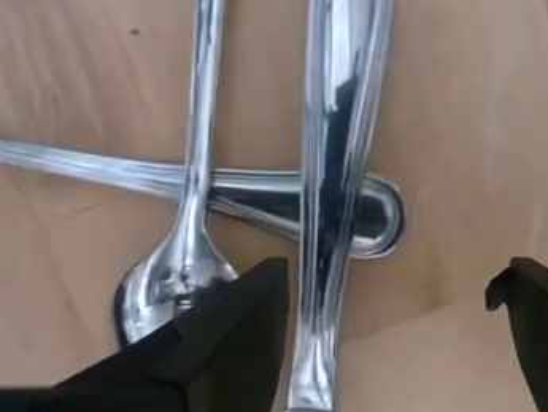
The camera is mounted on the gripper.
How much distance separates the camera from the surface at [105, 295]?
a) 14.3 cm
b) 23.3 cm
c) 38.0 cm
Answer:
a) 14.3 cm
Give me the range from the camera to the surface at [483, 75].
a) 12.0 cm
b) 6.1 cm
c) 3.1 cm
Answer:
a) 12.0 cm
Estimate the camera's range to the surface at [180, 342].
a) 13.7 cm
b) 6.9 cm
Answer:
b) 6.9 cm
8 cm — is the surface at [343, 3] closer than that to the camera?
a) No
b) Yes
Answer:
a) No
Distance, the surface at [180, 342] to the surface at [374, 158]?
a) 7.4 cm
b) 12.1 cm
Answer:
a) 7.4 cm
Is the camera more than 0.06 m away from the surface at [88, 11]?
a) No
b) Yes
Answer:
b) Yes
